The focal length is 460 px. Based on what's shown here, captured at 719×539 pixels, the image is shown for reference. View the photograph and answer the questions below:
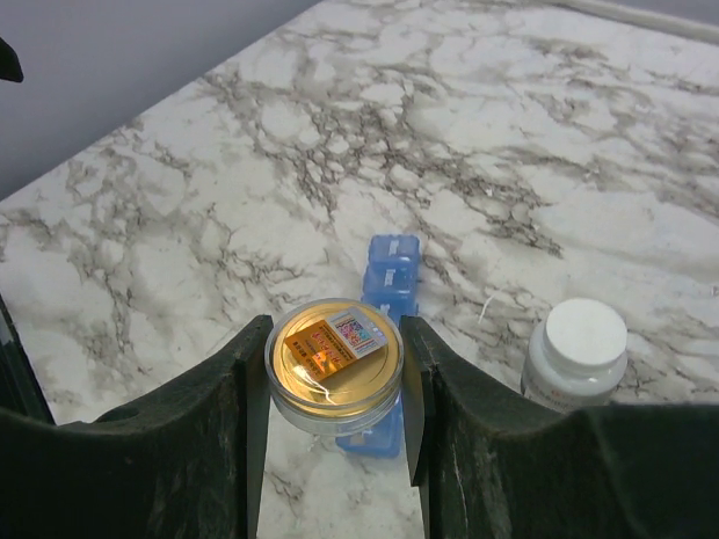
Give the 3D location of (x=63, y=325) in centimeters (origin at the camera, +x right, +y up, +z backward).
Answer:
(-27.6, -5.2, -42.0)

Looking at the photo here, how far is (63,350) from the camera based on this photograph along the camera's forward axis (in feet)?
1.32

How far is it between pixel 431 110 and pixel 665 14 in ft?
0.98

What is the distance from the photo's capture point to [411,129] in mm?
484

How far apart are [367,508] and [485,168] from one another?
307 millimetres

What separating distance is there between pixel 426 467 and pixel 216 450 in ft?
0.15

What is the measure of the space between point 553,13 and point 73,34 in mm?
594

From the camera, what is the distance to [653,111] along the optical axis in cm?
43.1

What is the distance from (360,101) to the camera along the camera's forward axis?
532mm

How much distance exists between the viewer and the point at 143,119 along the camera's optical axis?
1.984 feet

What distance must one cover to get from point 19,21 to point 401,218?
1.629 ft

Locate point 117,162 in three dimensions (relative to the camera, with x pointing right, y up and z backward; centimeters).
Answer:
(-29.8, 13.1, -55.7)

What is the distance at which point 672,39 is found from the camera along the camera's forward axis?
488 mm

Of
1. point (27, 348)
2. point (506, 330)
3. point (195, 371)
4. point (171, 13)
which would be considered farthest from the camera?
point (171, 13)

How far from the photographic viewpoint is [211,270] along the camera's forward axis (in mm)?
423

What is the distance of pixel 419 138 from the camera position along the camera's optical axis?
473mm

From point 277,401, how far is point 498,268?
0.28 meters

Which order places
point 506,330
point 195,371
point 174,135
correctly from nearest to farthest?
point 195,371 → point 506,330 → point 174,135

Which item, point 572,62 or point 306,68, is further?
point 306,68

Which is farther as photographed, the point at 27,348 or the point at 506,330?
the point at 27,348

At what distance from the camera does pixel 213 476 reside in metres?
0.08

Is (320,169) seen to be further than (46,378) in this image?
Yes

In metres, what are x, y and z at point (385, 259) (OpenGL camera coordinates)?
(0.021, 0.008, -0.362)
